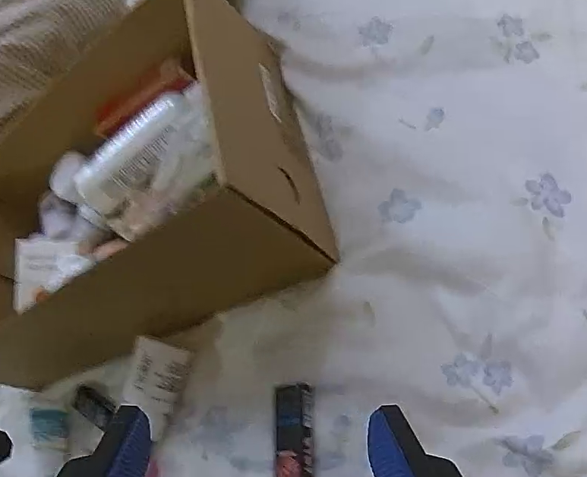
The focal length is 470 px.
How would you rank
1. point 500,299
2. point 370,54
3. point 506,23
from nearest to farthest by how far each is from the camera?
point 500,299, point 506,23, point 370,54

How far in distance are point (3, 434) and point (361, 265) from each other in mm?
211

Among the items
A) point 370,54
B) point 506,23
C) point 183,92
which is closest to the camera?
point 506,23

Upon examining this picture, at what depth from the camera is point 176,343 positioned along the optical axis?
0.883 feet

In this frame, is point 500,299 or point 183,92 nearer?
point 500,299

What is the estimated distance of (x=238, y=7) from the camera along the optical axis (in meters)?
0.363

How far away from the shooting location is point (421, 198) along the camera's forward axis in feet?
0.737

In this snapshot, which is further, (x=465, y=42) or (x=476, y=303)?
(x=465, y=42)

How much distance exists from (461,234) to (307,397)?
106 mm

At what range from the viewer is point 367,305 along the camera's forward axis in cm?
21.8

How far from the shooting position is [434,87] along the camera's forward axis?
243 mm

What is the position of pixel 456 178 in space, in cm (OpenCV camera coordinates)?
(8.0, -3.1, 21.9)

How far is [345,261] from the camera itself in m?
0.233

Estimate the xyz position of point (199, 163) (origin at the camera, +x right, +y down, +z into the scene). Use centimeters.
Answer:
(-4.9, -4.0, 24.2)

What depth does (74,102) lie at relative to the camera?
12.48 inches

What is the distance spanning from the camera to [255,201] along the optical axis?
177 millimetres

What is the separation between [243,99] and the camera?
220 millimetres

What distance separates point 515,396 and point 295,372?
108 millimetres

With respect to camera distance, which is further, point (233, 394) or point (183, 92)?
point (183, 92)

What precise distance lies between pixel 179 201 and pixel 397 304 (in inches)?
5.23

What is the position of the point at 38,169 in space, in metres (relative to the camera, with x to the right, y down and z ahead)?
(-0.219, -0.066, 0.361)

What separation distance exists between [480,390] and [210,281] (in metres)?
0.134

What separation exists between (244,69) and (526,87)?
150mm
